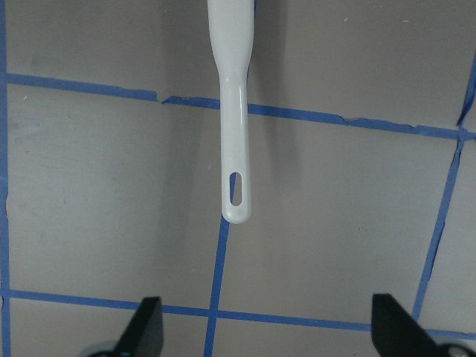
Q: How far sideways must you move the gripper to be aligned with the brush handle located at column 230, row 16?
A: I'd say 0.020 m to the left.
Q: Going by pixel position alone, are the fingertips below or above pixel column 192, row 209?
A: In the image, the fingertips are below pixel column 192, row 209.
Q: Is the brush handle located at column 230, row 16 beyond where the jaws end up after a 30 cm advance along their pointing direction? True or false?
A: False
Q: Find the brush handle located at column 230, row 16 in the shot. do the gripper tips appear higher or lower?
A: The gripper tips are lower in the shot.
